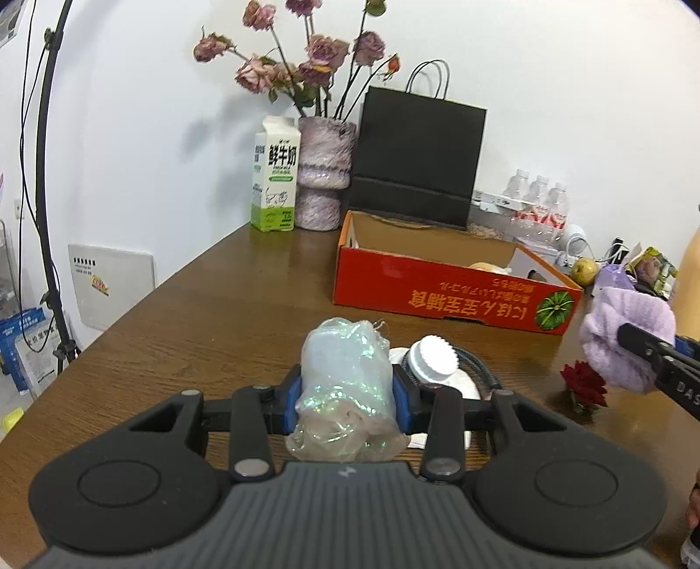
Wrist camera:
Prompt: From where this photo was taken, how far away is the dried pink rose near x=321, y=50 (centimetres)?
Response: About 45.1 centimeters.

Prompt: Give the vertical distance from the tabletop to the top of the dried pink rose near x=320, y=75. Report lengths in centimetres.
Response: About 32.9 centimeters.

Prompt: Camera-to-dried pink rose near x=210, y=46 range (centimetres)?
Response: About 46.3 centimeters.

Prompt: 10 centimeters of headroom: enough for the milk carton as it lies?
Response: No.

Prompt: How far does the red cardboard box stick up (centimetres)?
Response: About 7.2 centimeters.

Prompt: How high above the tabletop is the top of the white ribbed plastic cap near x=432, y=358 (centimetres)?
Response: About 4.3 centimeters.

